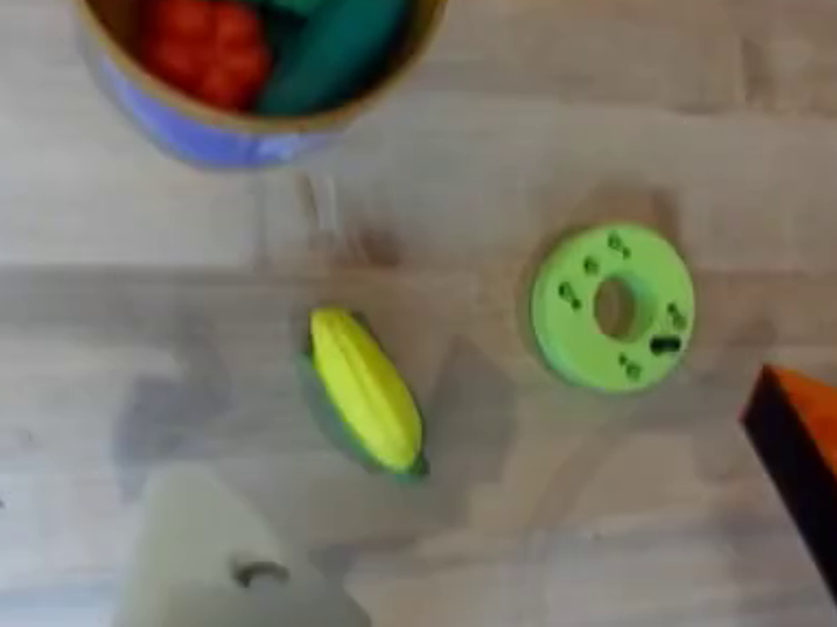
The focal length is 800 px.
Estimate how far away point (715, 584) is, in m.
0.444
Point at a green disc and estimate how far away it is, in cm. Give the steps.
Pixel: (612, 269)
Endpoints: (611, 226), (611, 392)
Apparent size = 392 - 226 = 166 px
True size ~ 8.7 cm
Depth = focal length * true size / apparent size = 800 * 8.7 / 166 = 41.9 cm
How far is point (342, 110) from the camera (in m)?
0.302
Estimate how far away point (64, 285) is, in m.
0.354
